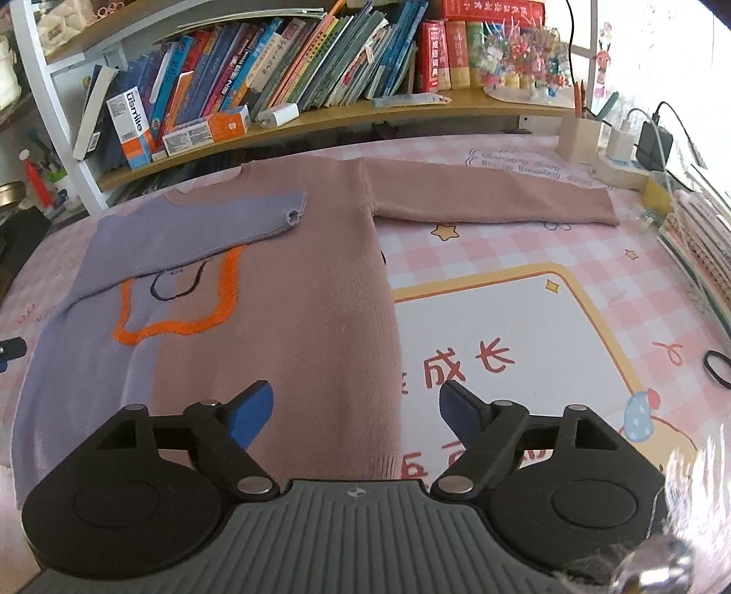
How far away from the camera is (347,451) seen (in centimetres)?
17.8

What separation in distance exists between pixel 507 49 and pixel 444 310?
0.49 m

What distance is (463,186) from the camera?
0.35 meters

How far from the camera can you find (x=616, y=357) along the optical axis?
19.5 centimetres

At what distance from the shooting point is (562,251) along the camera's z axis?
0.28 meters

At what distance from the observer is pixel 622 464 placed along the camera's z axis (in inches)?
1.99

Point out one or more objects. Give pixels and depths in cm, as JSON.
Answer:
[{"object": "lilac sleeve", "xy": [206, 229], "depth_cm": 34.1}, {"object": "tabletop", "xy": [503, 320], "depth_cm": 23.3}, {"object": "bookshelf", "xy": [320, 124], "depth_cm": 47.1}, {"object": "pink sleeve", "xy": [494, 197], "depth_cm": 32.9}]

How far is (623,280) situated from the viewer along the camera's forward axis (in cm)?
24.1

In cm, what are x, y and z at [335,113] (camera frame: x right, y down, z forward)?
(-3.2, -30.6, 48.5)

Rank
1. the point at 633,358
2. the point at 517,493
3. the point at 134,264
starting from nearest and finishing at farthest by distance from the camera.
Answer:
the point at 517,493 < the point at 633,358 < the point at 134,264

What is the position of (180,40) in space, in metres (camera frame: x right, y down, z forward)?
(-0.286, -0.433, 0.375)

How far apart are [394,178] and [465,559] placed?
37.9cm

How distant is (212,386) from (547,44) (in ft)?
2.21

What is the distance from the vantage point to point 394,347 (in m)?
0.22

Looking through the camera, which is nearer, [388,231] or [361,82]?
[388,231]

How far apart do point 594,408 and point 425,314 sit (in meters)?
0.14

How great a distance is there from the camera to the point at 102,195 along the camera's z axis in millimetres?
486

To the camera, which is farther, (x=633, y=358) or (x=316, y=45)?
(x=316, y=45)
